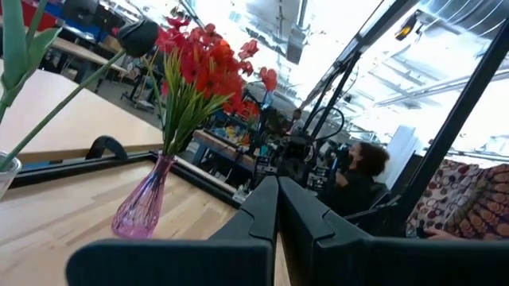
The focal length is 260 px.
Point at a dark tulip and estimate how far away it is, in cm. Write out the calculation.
Location: (137, 36)
Edge pixels: (120, 45), (158, 33)
Size in the image = sqrt((158 - 120)**2 + (45 - 33)**2) = 40 px
True size ~ 4.3 cm
Depth = focal length * true size / size in the image = 260 * 4.3 / 40 = 27.9 cm
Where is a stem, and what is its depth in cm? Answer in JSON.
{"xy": [18, 147], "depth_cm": 21.1}
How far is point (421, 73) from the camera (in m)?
3.78
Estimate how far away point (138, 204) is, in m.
0.41
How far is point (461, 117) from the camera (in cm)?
68.9
